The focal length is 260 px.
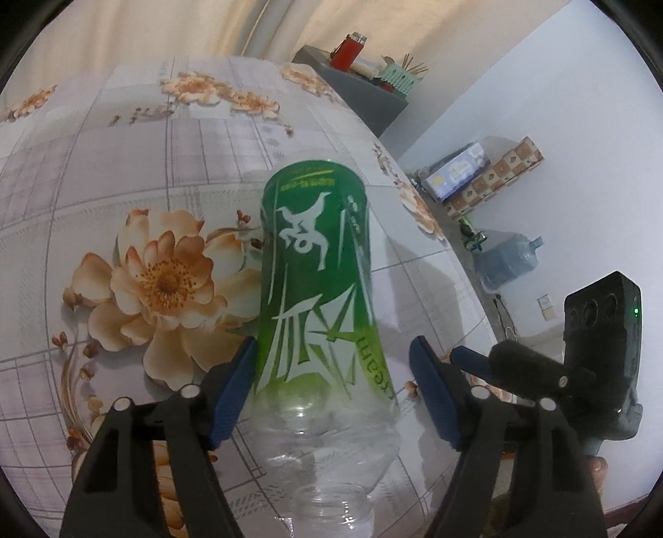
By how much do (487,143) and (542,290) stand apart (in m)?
0.946

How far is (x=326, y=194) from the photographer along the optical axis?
0.404ft

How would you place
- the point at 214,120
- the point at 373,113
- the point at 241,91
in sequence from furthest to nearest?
the point at 373,113
the point at 241,91
the point at 214,120

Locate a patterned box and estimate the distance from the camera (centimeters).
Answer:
(497,178), 111.8 centimeters

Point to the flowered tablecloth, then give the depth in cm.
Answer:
(124, 174), 12.6 cm

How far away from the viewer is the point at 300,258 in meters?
0.113

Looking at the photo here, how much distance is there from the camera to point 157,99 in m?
0.167

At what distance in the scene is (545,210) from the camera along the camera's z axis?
1000 mm

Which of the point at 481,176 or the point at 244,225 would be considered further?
the point at 481,176

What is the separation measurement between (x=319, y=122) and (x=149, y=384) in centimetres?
32.2

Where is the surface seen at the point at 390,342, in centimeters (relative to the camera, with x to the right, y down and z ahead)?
(4.5, 4.8, 18.3)

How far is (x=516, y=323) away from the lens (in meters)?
1.287

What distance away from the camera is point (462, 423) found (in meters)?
0.062

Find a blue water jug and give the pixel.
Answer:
[506, 261]

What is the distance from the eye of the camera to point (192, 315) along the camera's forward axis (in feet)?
0.396

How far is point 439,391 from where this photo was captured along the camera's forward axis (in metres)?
0.080

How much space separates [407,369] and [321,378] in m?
0.113

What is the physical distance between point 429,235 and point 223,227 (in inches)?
9.01

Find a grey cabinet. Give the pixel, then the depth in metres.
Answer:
(365, 95), 0.873 metres

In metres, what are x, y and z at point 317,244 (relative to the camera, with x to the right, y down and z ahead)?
(-0.006, -0.015, 0.115)

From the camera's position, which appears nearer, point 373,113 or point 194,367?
point 194,367
